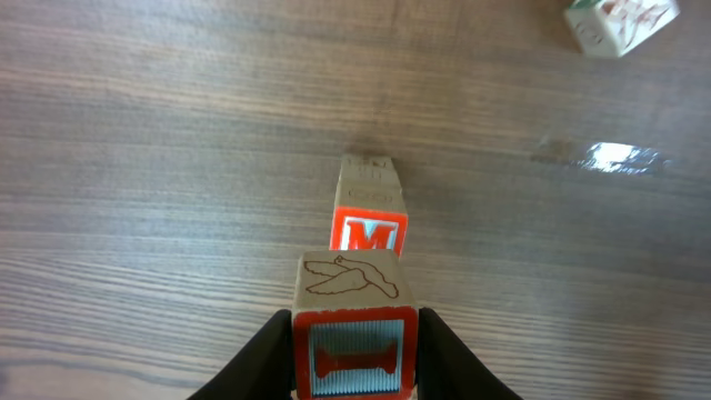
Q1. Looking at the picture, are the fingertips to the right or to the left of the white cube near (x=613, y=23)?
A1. Left

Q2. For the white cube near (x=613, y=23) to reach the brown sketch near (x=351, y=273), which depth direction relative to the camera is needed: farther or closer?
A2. Closer

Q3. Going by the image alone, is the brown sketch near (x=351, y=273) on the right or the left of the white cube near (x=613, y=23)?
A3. Left

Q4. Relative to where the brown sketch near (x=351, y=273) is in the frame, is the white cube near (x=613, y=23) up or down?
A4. Up

